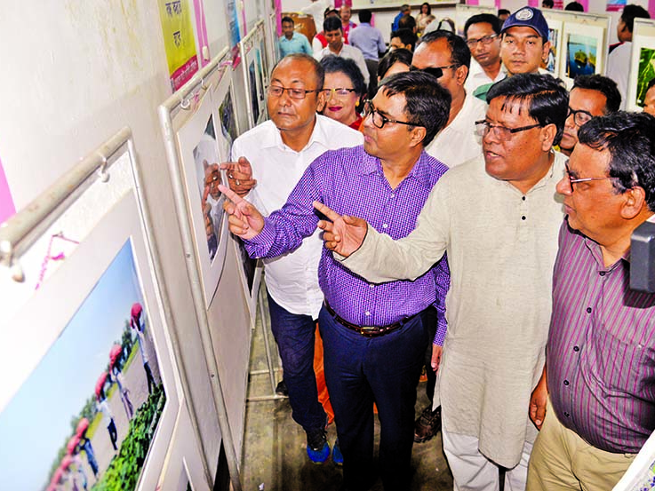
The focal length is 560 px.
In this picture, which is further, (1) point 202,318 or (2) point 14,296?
(1) point 202,318

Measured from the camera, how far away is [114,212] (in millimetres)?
939

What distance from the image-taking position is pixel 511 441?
215 centimetres

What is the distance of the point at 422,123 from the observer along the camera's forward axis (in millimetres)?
2195

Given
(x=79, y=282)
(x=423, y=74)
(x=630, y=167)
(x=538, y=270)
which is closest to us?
(x=79, y=282)

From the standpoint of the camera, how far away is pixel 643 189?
152cm

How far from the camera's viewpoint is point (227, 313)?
2137 millimetres

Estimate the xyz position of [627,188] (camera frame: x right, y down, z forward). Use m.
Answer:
(0.84, -0.16, 1.53)

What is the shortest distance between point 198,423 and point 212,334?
33cm

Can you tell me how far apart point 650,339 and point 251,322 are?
1.91 meters

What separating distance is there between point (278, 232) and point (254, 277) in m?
1.01

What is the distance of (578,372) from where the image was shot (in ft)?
5.79

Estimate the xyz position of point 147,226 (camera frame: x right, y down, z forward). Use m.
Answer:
(-0.36, -0.04, 1.13)

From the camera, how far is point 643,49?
4.03 m

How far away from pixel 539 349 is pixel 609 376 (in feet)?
1.23

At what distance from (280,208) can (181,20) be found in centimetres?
96

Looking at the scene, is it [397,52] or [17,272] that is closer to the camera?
[17,272]

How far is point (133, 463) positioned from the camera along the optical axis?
1.00 m

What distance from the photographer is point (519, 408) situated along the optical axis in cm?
209

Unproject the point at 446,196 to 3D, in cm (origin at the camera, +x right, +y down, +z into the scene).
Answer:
(43, -18, 202)

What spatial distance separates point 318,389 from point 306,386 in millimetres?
513

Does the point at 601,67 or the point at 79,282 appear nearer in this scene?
the point at 79,282

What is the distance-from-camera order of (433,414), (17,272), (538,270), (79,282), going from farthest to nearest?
(433,414) > (538,270) > (79,282) > (17,272)
